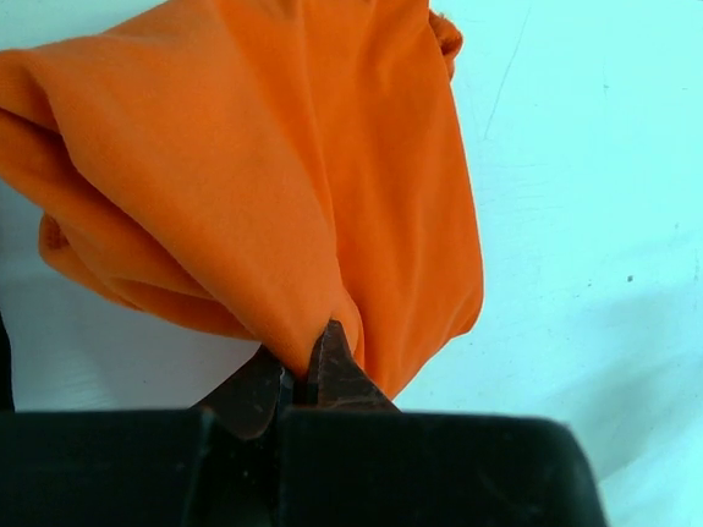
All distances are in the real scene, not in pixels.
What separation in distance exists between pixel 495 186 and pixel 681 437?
0.419m

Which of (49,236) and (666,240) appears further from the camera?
(666,240)

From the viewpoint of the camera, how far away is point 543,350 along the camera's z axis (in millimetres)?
369

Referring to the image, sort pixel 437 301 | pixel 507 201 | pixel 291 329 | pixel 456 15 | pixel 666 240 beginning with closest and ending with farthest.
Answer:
pixel 291 329 < pixel 437 301 < pixel 456 15 < pixel 507 201 < pixel 666 240

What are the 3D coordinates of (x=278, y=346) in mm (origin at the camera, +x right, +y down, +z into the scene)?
(-18, 20, 115)

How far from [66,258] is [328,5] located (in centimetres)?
15.0

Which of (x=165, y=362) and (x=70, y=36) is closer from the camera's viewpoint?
(x=70, y=36)

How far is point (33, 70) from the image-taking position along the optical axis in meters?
0.112

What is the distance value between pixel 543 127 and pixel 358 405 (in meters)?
0.295

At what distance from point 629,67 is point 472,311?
228mm

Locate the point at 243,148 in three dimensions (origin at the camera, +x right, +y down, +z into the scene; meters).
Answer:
(-0.032, -0.034, 0.143)

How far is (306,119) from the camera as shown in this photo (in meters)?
0.187

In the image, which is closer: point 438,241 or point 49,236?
point 49,236

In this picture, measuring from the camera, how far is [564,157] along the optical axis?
339 millimetres

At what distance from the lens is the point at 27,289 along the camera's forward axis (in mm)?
187

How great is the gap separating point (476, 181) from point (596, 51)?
13.4 centimetres

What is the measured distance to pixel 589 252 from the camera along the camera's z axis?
37.6 centimetres

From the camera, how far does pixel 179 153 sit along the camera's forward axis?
125 mm

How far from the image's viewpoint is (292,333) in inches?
4.70

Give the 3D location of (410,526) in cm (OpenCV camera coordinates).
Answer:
(0.4, 1.7, 3.0)

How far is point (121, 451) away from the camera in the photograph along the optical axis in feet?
0.105

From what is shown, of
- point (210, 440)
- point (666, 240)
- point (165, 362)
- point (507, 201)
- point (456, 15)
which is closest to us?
point (210, 440)

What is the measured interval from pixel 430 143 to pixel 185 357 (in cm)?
16.0
